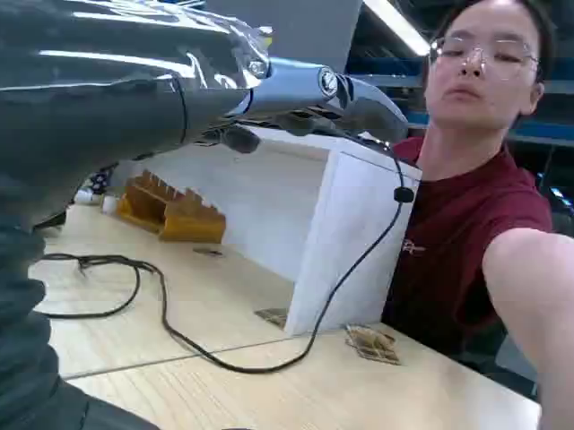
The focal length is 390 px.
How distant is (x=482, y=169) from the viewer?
22.41 inches

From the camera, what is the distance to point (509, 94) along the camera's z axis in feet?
1.661

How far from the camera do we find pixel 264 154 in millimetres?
730

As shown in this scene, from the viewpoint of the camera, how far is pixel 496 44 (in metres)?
0.492

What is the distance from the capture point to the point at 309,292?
1.536ft

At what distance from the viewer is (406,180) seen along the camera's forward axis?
548mm

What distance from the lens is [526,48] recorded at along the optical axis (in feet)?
1.595

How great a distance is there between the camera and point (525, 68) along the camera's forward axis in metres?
0.493

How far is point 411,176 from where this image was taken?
0.551m
